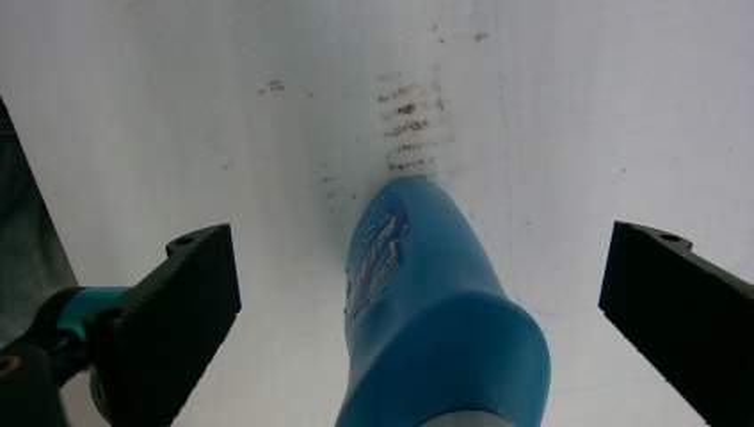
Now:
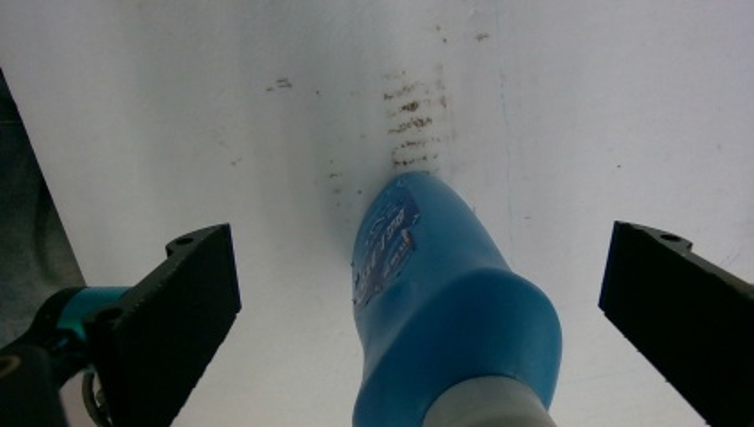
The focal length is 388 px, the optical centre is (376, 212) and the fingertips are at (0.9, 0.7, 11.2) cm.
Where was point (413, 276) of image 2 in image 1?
[397, 293]
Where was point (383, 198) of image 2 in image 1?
[377, 203]
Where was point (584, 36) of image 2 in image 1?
[587, 35]
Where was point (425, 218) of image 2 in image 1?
[414, 229]
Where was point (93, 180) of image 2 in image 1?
[86, 183]
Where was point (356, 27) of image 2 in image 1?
[350, 27]
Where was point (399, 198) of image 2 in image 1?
[391, 205]
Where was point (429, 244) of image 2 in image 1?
[415, 259]
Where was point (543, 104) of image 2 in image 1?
[544, 106]
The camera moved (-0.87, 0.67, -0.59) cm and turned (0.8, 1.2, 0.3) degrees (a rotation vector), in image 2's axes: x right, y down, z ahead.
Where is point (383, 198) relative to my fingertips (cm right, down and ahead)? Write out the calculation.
Same point in image 1: (377, 203)
Lens distortion: small
With the camera's turn undone = (377, 203) rotated by (-0.8, -1.2, -0.3) degrees = (369, 208)
Disparity in x = 369 - 383 = -14 px
Pixels from centre = 369 - 376 = -7 px
Depth = (focal length * move right - pixels from centre * move ahead) / disparity = (388 * (-0.87) - (-7) * (-0.59)) / (-14) = (-337.56 - 4.13) / (-14) = -341.69 / (-14) = 24.4 cm
Right of the camera = (x - centre x) * depth / focal length = (383 - 376) * 24.4 / 388 = 0.4 cm
Down from the camera = (y - centre y) * depth / focal length = (198 - 212) * 24.4 / 388 = -0.9 cm
From the fingertips = (right, down, depth) - fingertips = (0.4, -0.9, 24.4) - (0.9, 0.7, 11.2) = (-0.5, -1.6, 13.2) cm
If I closed now, would that point be between the fingertips? no
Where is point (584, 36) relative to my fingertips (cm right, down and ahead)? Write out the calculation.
Same point in image 1: (587, 35)
Lens distortion: small, but the point shifts too little to triangulate reliably
Estimated depth: about 24.2 cm
Right of the camera: about 13.1 cm
Down from the camera: about -11.1 cm
From the fingertips = (right, down, depth) - fingertips = (13.1, -11.1, 24.2) - (0.9, 0.7, 11.2) = (12.2, -11.8, 13.0) cm
If I closed now, would that point be between the fingertips? no
